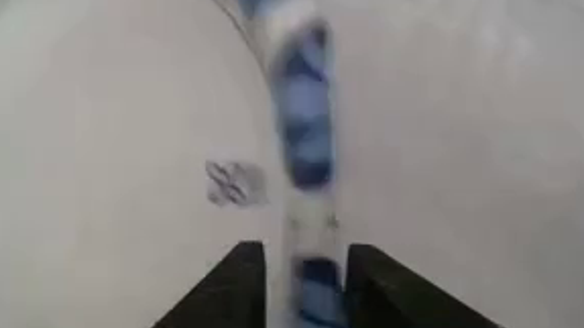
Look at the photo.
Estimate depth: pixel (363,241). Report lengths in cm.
23.5 cm
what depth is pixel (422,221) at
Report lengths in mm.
238 mm
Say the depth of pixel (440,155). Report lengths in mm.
235 mm
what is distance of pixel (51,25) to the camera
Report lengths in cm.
16.9 cm
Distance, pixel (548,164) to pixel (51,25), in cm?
17.4 cm
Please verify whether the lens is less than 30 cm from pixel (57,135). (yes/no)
yes
